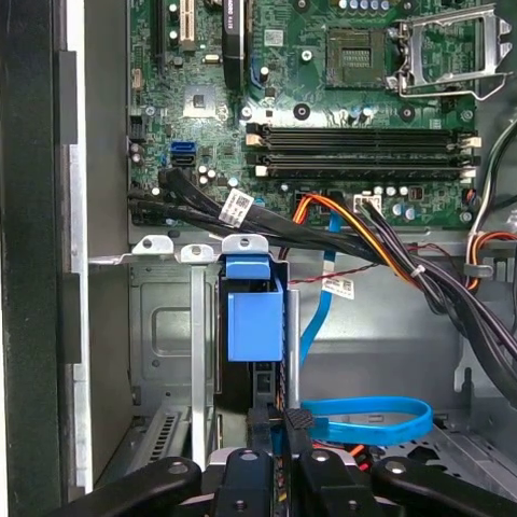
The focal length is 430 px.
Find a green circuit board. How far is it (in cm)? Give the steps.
Position in the image: (336, 81)
Edge pixels: (128, 109), (474, 115)
Size in pixels = sqrt((474 - 128)^2 + (115 - 109)^2) = 346 px
Physical size ≈ 24.4 cm
Depth = focal length * physical size / size in pixels = 430 * 24.4 / 346 = 30.3 cm
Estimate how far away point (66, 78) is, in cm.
14.6
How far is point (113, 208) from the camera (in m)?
0.258
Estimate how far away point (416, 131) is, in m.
0.297
